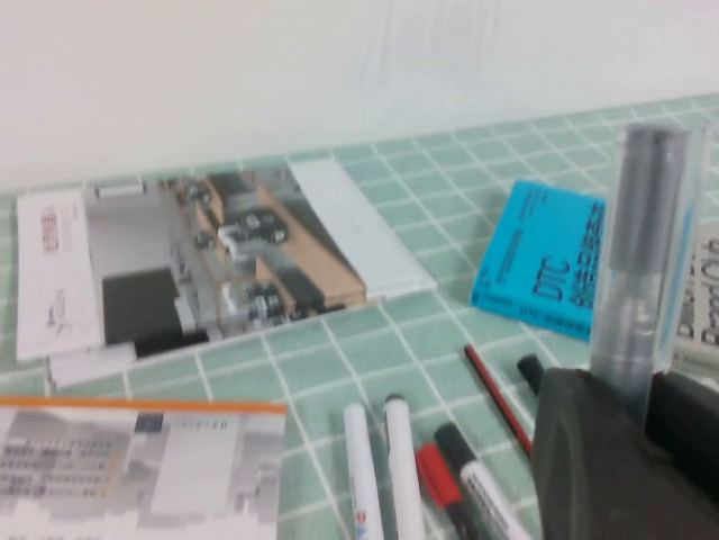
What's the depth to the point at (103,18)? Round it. roughly 21in
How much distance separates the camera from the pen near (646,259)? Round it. roughly 4in
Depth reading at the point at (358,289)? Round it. roughly 20in
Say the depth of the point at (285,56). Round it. roughly 24in
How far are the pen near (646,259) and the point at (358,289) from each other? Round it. roughly 17in
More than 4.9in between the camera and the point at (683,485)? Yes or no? no
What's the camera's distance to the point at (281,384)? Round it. roughly 18in
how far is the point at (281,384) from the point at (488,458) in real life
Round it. roughly 6in
